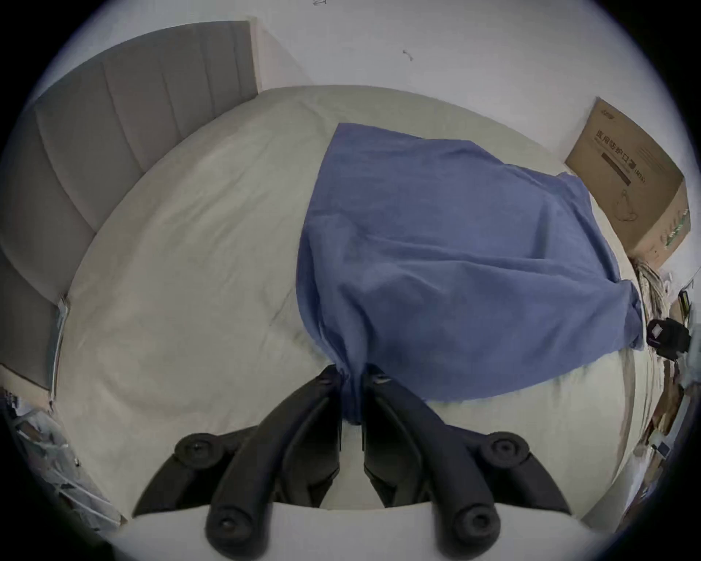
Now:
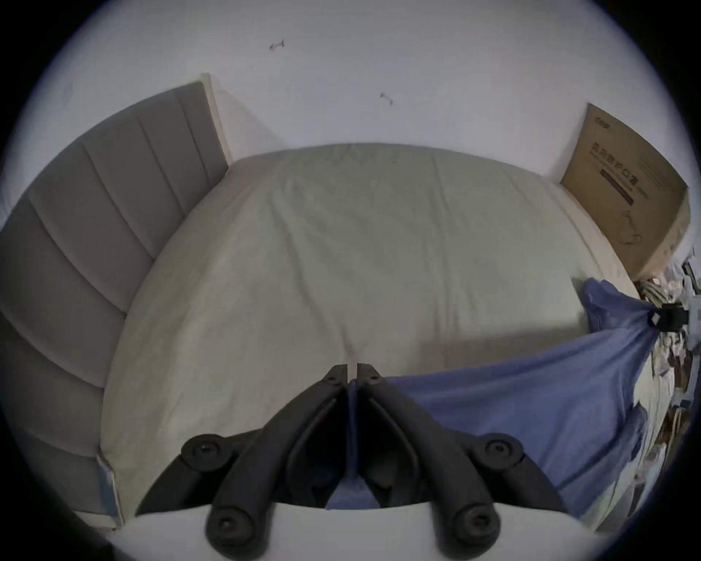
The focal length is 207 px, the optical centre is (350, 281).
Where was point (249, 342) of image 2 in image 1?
[268, 152]
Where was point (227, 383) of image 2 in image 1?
[237, 174]
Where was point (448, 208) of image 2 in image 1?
[448, 125]
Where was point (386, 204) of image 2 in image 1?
[396, 112]
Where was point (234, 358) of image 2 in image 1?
[251, 161]
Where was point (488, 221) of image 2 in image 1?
[482, 140]
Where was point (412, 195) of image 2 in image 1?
[418, 114]
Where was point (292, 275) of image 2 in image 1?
[314, 127]
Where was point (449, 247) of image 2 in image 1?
[445, 137]
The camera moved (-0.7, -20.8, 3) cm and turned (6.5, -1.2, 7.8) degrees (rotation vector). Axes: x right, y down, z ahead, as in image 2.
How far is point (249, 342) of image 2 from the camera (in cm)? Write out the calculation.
Match in image 1: (268, 152)
Lens distortion: too large to triangulate
Depth ≈ 22.7 cm
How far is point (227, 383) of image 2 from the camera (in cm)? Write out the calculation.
Match in image 1: (237, 174)
Lens distortion: too large to triangulate
Depth ≈ 19.6 cm
